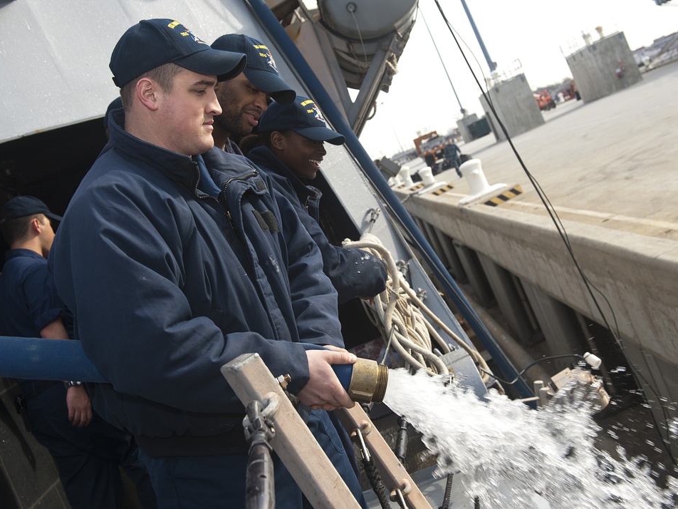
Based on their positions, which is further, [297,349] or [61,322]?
[61,322]

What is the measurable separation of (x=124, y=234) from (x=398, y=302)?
196 centimetres

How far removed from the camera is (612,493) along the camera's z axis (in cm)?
229

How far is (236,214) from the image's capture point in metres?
1.76

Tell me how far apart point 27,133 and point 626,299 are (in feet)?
12.3

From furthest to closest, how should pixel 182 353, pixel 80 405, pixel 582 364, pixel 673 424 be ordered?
pixel 673 424 > pixel 582 364 > pixel 80 405 > pixel 182 353

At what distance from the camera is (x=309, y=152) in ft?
9.97

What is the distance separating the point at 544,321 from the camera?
686 centimetres

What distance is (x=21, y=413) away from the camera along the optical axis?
2977 millimetres

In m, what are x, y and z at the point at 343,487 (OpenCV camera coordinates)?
(0.01, 0.50, 1.28)

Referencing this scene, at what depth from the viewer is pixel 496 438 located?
2.05 metres

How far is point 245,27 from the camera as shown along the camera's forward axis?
403cm

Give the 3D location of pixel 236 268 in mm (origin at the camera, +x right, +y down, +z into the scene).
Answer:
(-288, 39, 1698)

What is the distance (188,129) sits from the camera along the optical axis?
1.73m

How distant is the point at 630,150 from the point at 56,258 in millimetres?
7775

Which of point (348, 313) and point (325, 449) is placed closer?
point (325, 449)

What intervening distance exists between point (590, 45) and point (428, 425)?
30.4 meters

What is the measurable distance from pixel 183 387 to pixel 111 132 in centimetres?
78

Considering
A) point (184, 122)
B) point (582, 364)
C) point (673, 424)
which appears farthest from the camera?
point (673, 424)

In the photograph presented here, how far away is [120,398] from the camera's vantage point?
163 centimetres

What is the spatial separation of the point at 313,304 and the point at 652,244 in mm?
2626

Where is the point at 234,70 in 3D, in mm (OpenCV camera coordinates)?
(-320, -563, 1849)

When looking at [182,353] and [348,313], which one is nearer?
[182,353]
